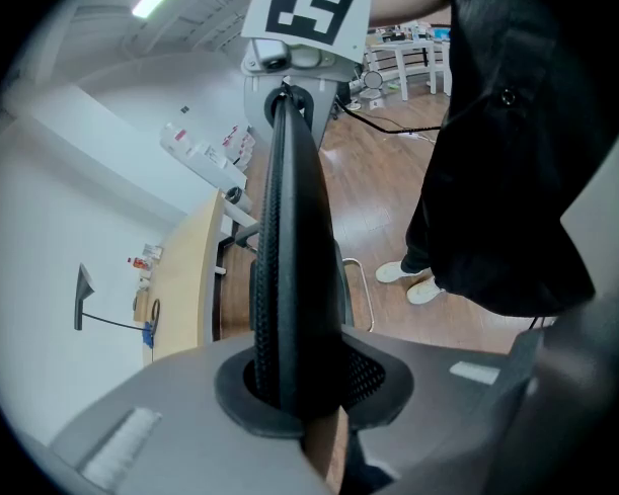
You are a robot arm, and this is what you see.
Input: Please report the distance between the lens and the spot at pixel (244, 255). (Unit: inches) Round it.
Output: The distance from the camera to the spot at pixel (244, 255) is 63 inches.
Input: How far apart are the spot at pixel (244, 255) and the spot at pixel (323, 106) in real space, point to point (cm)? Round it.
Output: The distance of the spot at pixel (244, 255) from the spot at pixel (323, 106) is about 167 centimeters.
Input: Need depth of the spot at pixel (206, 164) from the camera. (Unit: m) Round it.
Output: From the viewpoint of this photo, the spot at pixel (206, 164) is 1.56 meters away.
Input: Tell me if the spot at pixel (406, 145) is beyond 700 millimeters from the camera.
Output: Yep.
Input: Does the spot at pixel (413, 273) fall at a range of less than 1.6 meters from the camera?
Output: Yep.
